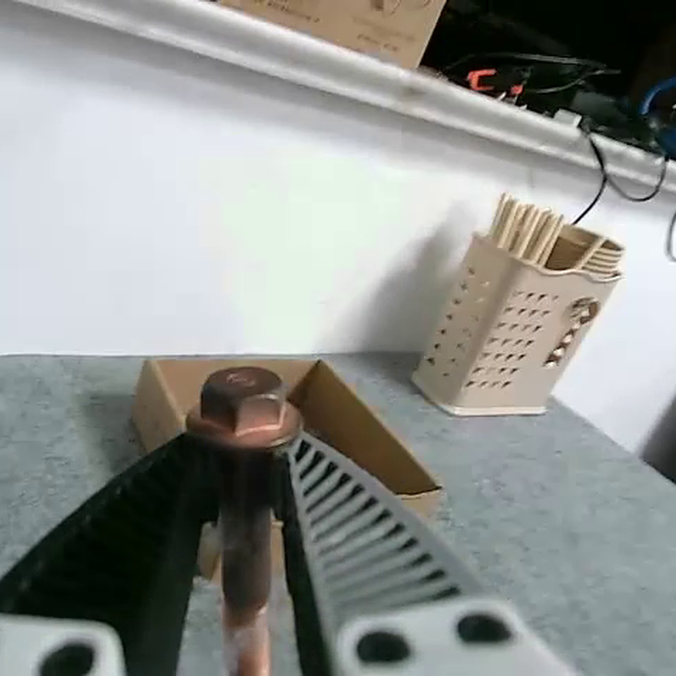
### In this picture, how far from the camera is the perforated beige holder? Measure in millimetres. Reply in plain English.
The photo places the perforated beige holder at a depth of 622 mm.

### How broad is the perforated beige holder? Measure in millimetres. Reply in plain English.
The real-world width of the perforated beige holder is close to 150 mm.

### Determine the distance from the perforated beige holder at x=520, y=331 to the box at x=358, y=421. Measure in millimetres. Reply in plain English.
A straight line from the perforated beige holder to the box would be 224 mm long.

